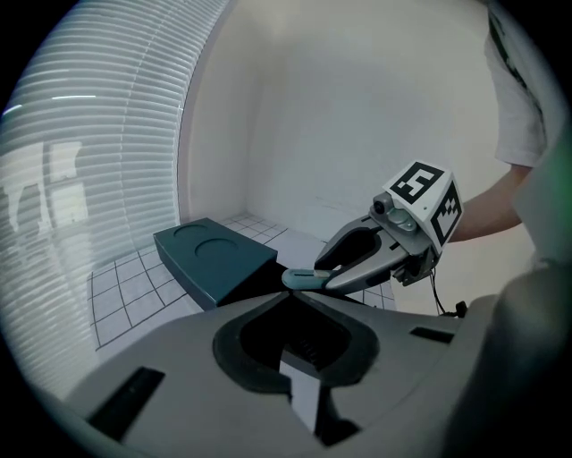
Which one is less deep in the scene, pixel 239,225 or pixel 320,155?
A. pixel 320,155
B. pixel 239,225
A. pixel 320,155

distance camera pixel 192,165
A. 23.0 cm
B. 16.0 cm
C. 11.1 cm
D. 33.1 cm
D. 33.1 cm

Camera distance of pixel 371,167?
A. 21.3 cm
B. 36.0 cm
B. 36.0 cm

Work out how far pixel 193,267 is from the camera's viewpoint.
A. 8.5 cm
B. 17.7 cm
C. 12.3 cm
B. 17.7 cm

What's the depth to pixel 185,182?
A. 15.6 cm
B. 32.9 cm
B. 32.9 cm

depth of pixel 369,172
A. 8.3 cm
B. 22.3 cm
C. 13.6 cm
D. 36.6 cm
D. 36.6 cm

